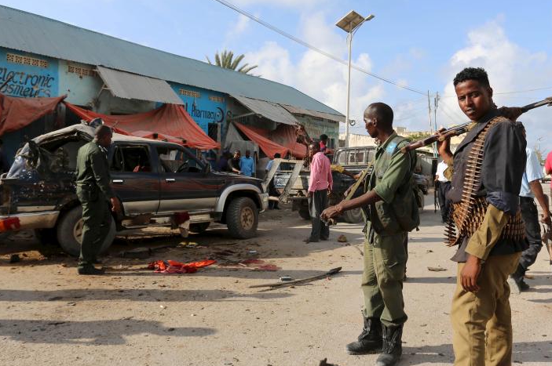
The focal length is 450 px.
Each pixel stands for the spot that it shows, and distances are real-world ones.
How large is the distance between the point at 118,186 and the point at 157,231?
259cm

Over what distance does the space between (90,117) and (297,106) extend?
39.2 ft

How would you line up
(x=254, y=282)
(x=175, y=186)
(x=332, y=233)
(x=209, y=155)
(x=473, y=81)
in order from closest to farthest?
1. (x=473, y=81)
2. (x=254, y=282)
3. (x=175, y=186)
4. (x=332, y=233)
5. (x=209, y=155)

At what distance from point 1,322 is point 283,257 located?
397 centimetres

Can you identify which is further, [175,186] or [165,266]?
[175,186]

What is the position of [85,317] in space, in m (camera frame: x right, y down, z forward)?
(-1.73, 1.23, 4.16)

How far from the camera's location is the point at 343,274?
19.4 feet

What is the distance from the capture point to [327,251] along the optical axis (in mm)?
7491

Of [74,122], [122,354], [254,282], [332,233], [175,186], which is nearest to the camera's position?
[122,354]

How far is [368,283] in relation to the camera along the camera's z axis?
3.45m

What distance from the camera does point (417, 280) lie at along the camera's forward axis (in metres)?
5.75

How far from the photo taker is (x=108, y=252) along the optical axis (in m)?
7.13

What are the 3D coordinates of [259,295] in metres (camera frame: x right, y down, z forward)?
(-0.18, 1.21, 4.92)

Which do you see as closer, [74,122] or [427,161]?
[74,122]

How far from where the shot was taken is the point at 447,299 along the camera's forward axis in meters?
4.86

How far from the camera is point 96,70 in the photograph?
13784 mm

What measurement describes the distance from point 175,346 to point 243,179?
5357 millimetres

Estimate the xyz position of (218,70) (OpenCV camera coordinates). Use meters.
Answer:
(-2.71, -5.34, 21.26)

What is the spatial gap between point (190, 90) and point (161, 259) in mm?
11328

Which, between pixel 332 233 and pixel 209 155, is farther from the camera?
pixel 209 155

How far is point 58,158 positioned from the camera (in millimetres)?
6814

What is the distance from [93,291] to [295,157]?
48.6 feet

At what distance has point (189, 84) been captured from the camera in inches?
661
